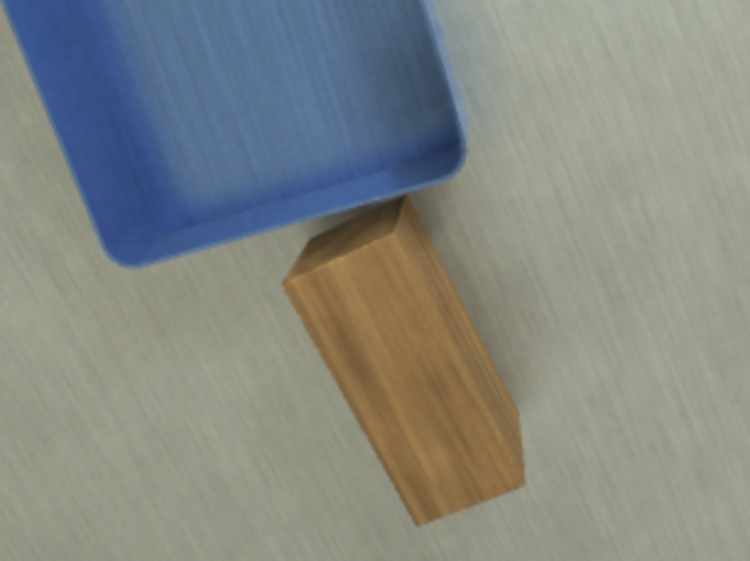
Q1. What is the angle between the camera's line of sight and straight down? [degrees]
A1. about 21°

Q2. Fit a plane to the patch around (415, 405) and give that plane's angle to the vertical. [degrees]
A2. about 90°

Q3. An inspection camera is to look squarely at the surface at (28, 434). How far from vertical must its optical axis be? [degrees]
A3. about 0°

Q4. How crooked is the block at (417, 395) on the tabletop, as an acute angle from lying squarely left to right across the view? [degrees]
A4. about 63°

